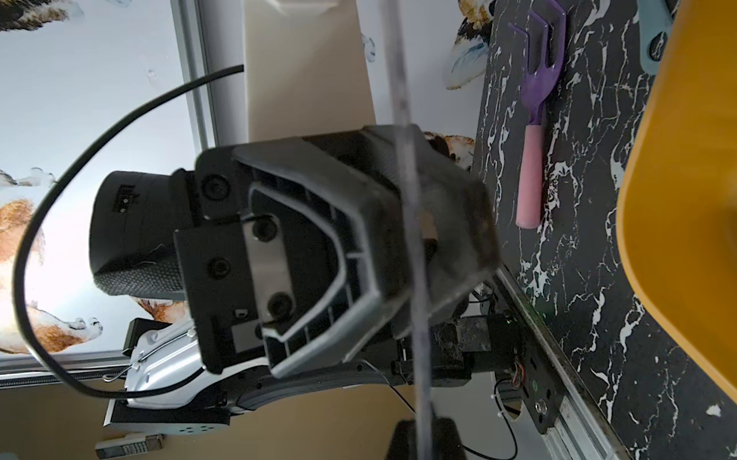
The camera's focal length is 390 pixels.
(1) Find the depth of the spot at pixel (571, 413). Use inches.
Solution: 14in
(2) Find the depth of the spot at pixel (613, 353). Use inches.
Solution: 11in
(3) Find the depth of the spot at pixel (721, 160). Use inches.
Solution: 7in
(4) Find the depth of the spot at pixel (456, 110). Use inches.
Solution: 25in
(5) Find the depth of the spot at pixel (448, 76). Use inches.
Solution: 25in
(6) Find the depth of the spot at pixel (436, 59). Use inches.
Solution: 24in
